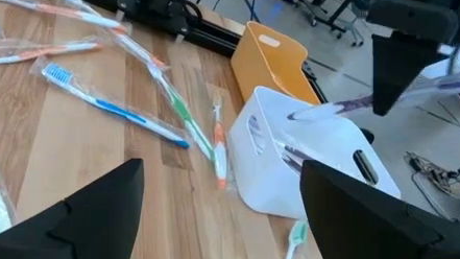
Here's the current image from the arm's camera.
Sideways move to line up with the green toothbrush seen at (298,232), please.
right 11.5 cm
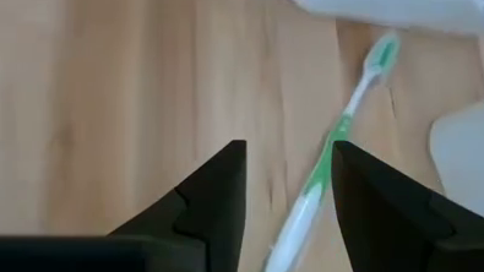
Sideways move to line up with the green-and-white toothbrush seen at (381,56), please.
right 8.1 cm
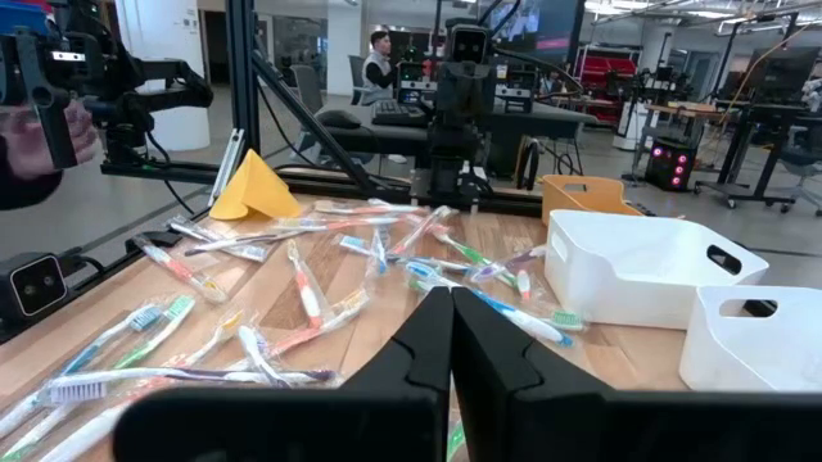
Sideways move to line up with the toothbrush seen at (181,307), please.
left 22.5 cm
